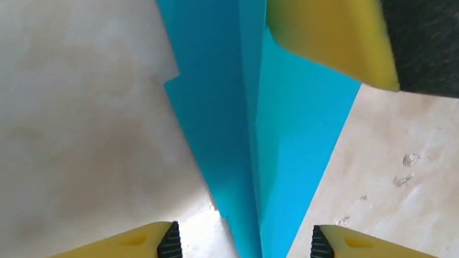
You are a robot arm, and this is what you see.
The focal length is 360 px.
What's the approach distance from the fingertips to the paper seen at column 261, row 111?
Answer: Looks like 0.051 m.
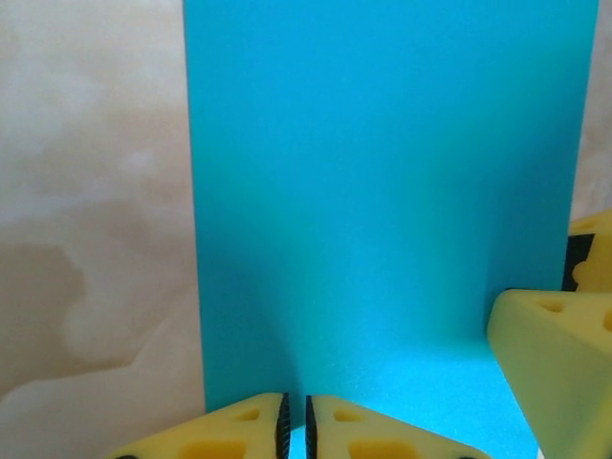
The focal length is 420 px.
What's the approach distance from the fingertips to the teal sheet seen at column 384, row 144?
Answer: Looks like 0.021 m.
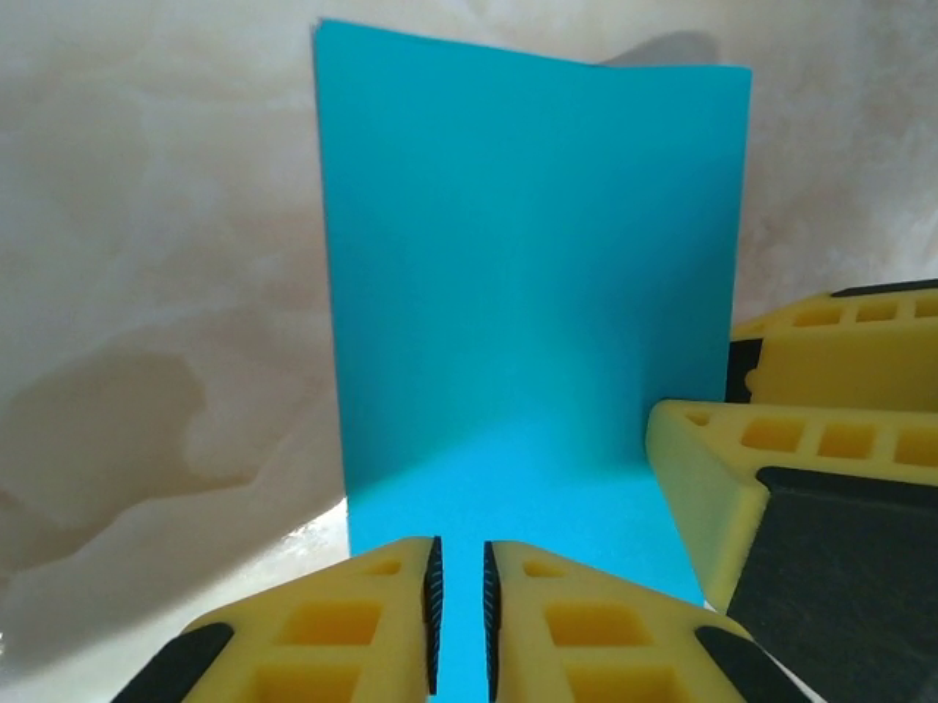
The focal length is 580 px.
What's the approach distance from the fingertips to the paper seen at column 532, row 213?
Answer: Looks like 0.045 m.
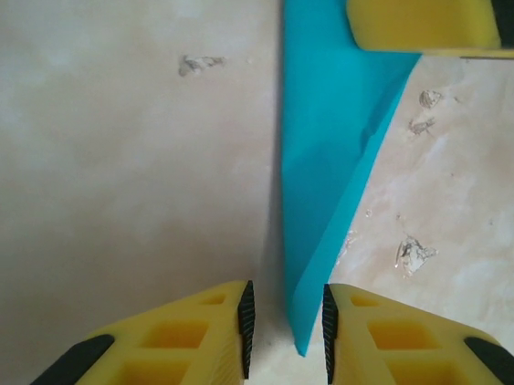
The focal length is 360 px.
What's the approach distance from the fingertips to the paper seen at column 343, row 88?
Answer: Looks like 0.038 m.
